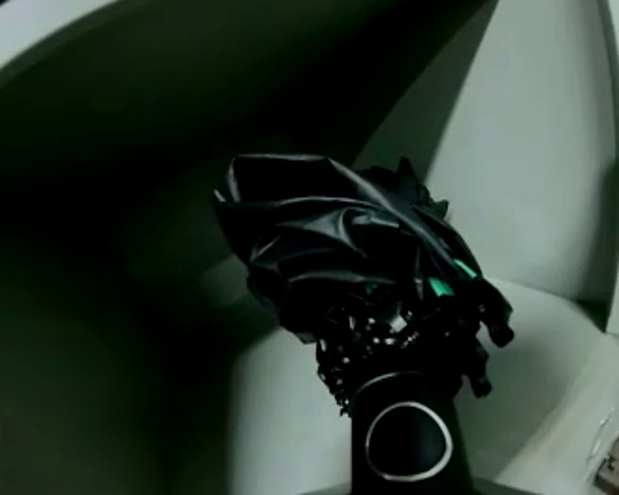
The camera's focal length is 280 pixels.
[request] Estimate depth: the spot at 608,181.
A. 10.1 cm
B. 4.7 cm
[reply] A
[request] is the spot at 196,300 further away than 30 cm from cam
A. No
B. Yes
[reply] B
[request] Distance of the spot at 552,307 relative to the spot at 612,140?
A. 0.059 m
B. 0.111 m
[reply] B
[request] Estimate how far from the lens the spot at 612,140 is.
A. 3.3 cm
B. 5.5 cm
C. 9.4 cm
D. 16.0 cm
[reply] C
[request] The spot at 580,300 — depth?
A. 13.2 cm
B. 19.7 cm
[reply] A
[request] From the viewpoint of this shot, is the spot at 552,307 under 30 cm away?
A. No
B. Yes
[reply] B
